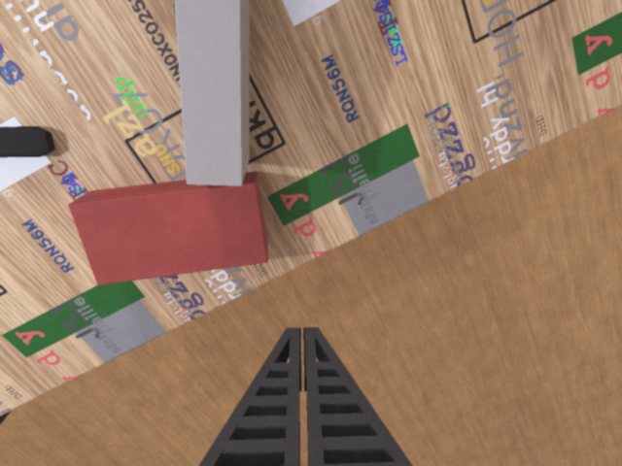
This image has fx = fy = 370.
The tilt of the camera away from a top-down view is 23 degrees.
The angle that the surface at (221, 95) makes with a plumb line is 90 degrees.
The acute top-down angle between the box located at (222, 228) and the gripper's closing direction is 5 degrees.
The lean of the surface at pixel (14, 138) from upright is 90 degrees.
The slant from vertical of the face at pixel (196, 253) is 90 degrees.
